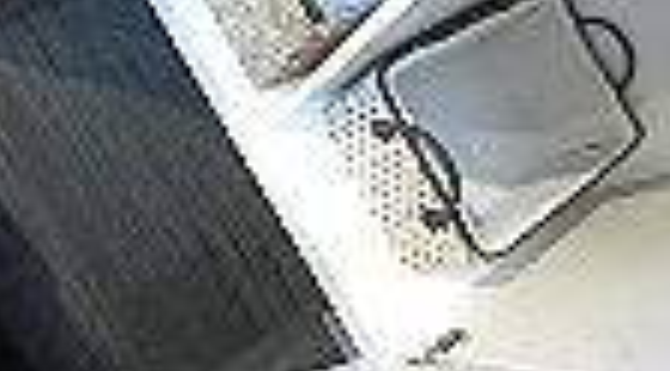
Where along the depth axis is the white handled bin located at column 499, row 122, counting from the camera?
about 919mm
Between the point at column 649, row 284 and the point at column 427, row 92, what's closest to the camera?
the point at column 649, row 284
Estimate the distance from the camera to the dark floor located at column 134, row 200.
about 771mm
